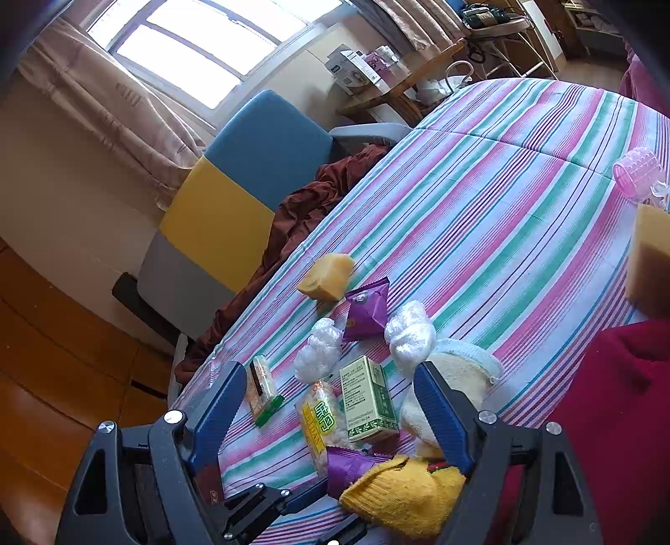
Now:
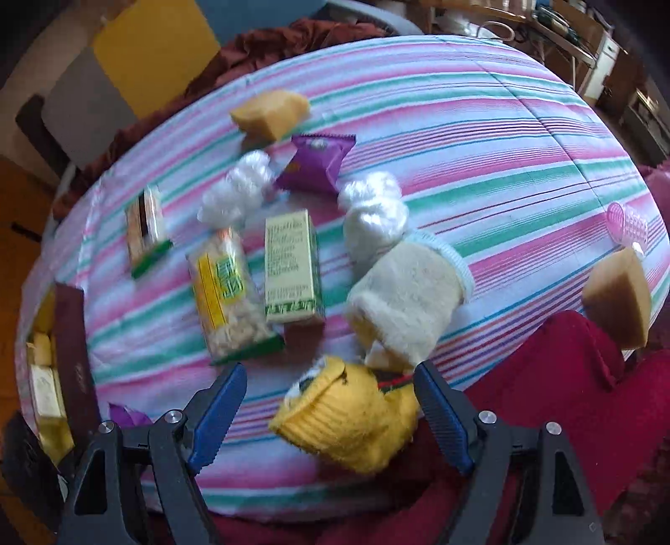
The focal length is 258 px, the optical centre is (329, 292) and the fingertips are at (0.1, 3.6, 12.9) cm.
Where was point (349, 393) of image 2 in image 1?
[393, 475]
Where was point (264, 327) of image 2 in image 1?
[353, 446]
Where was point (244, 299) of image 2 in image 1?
[336, 429]
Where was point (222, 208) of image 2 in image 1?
[311, 367]
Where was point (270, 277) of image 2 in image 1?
[348, 410]
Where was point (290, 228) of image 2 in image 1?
[355, 372]
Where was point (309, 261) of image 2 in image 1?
[371, 392]
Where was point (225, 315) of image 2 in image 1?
[325, 443]
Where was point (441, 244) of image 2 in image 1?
[456, 344]
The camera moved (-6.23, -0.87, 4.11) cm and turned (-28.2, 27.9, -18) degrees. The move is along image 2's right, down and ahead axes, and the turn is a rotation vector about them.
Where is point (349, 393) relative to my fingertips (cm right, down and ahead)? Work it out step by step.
Same point in image 1: (393, 475)
Lens distortion: significant, but it mostly cancels in the depth
Corrected for the turn = (393, 475) rotated by (28.2, -27.9, 18) degrees = (231, 318)
Disparity in x = 231 - 349 = -118 px
Pixels from centre = 231 - 329 = -98 px
Depth = (focal length × move right - pixels from centre × move ahead) / disparity = (258 × (-6.23) - (-98) × 4.11) / (-118) = (-1607.34 - (-402.78)) / (-118) = -1204.56 / (-118) = 10.2 cm
Right of the camera ≈ 0.9 cm
Down from the camera ≈ 4.3 cm
Offset = (right, down, depth) - fingertips = (0.9, 4.3, 10.2) - (0.1, 3.6, 12.9) = (0.8, 0.7, -2.7) cm
Between the fingers? maybe
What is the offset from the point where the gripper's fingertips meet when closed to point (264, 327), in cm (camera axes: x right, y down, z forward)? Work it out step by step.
Same point in image 1: (353, 446)
Lens distortion: significant, but it mostly cancels in the depth
Corrected for the turn = (353, 446) rotated by (28.2, -27.9, 18) degrees = (198, 291)
Disparity in x = 198 - 264 = -66 px
Pixels from centre = 198 - 329 = -131 px
Depth = (focal length × move right - pixels from centre × move ahead) / disparity = (258 × (-6.23) - (-131) × 4.11) / (-66) = (-1607.34 - (-538.41)) / (-66) = -1068.93 / (-66) = 16.2 cm
Right of the camera = (x - centre x) × depth / focal length = (264 - 329) × 16.2 / 258 = -4.1 cm
Down from the camera = (y - centre y) × depth / focal length = (327 - 292) × 16.2 / 258 = 2.2 cm
Offset = (right, down, depth) - fingertips = (-4.1, 2.2, 16.2) - (0.1, 3.6, 12.9) = (-4.2, -1.4, 3.3) cm
Between the fingers? no
